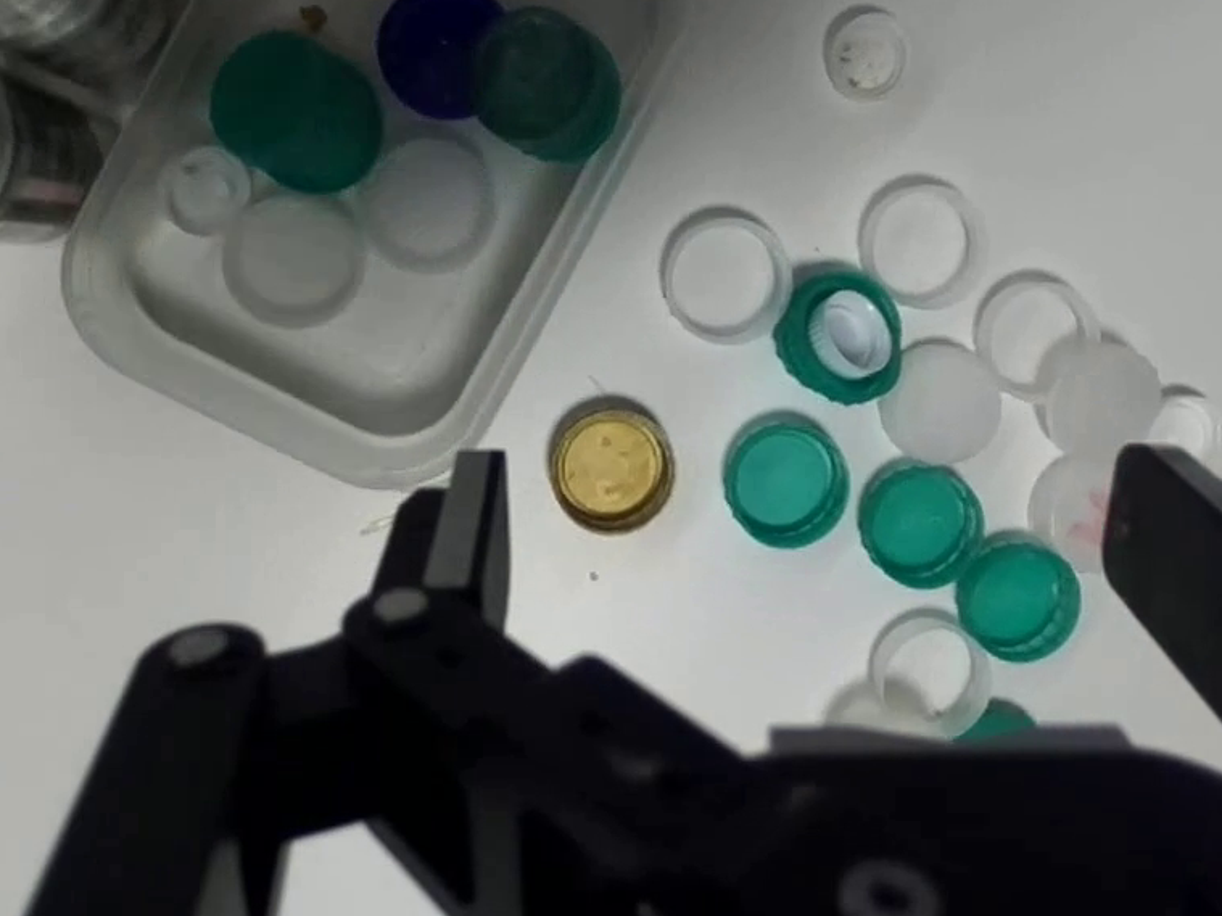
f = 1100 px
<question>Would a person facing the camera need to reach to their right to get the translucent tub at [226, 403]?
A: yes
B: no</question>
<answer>A</answer>
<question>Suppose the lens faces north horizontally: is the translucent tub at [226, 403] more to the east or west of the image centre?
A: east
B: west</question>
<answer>B</answer>
